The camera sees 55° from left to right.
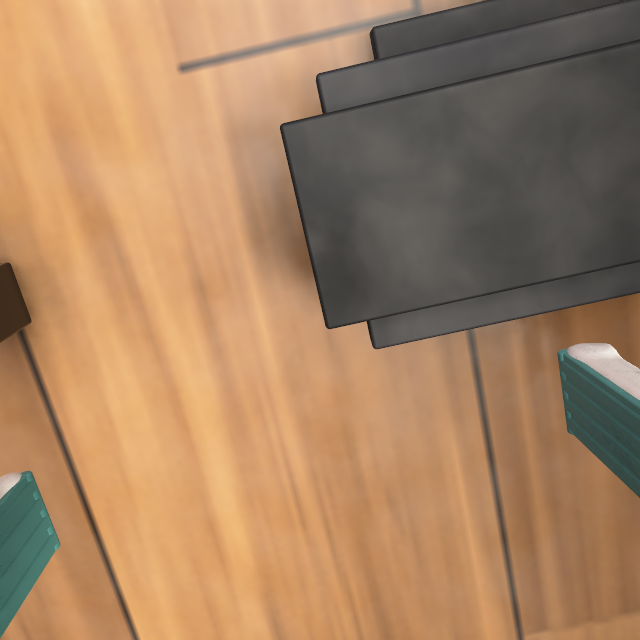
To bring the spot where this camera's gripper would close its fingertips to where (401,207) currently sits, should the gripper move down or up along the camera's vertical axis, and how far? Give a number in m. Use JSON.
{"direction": "up", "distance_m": 0.086}

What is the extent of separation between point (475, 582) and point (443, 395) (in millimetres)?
152

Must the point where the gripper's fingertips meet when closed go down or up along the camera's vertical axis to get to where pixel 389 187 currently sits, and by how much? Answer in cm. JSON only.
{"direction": "up", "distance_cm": 9.4}

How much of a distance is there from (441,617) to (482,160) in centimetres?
34.9

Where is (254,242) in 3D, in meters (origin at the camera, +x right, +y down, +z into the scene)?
(-0.040, -0.048, 0.379)

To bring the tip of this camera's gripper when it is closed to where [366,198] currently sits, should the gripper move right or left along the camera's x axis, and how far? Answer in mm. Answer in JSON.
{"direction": "right", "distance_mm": 26}

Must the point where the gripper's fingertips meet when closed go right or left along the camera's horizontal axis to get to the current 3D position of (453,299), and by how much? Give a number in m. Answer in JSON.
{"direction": "right", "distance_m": 0.067}

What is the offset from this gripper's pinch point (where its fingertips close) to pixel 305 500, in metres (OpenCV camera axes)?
(-0.005, 0.091, 0.260)

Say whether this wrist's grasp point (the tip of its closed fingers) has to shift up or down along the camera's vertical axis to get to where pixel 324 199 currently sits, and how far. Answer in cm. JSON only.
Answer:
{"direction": "up", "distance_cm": 8.9}

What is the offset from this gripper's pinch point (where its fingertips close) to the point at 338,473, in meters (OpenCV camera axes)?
(0.018, 0.071, 0.255)

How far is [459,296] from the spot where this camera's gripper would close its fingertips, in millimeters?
145

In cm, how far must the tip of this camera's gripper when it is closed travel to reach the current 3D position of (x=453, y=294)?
14.4

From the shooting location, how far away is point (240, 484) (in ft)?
1.389

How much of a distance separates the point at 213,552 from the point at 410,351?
0.658 ft

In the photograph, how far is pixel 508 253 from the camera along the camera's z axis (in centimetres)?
28.2

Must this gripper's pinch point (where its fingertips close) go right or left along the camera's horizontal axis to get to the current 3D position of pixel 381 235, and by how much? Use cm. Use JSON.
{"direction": "right", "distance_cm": 3.3}

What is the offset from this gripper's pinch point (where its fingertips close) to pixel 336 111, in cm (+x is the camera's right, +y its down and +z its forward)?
(1.2, -12.5, 9.6)

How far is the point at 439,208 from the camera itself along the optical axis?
0.276 metres

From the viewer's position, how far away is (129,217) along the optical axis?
372mm

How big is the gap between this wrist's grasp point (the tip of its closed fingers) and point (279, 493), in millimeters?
272
